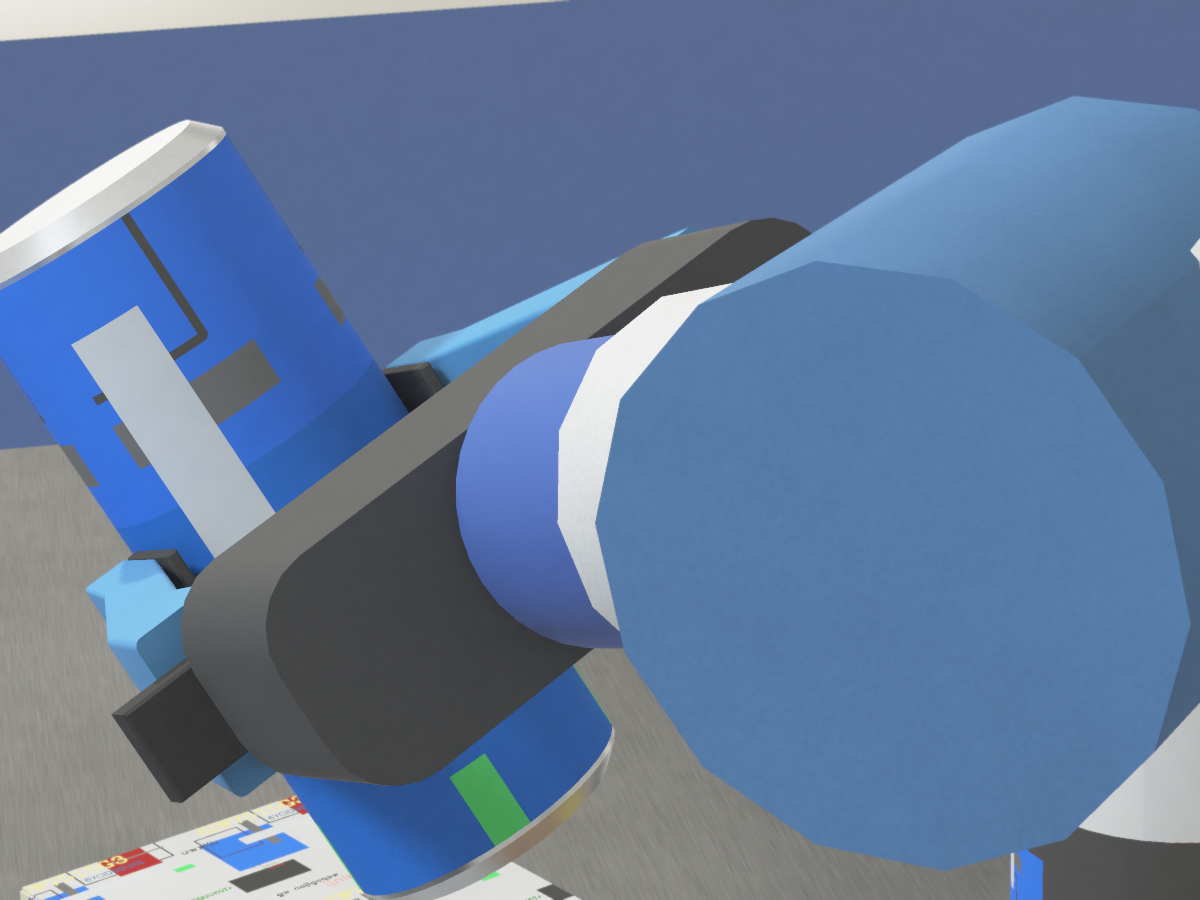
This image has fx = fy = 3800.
Next: the spot at pixel (223, 457) or the spot at pixel (3, 389), which is closer to the camera?
Answer:
spot at pixel (223, 457)
Next: the spot at pixel (321, 350) or the spot at pixel (928, 581), which is closer to the camera?
Answer:
spot at pixel (928, 581)
Next: the spot at pixel (752, 811) or the spot at pixel (900, 299), which is closer to the camera?
Answer:
spot at pixel (900, 299)
How far is the spot at pixel (928, 581) away from the spot at pixel (321, 350)? Report lengths in cm.
Answer:
24.5
If I'm looking through this camera, how far away is the spot at pixel (270, 893)? Report lengths in cm.
Answer:
130.4
Measure the spot at pixel (3, 389) to the spot at pixel (900, 299), straight line. Report lengths in cm.
Answer:
356.4
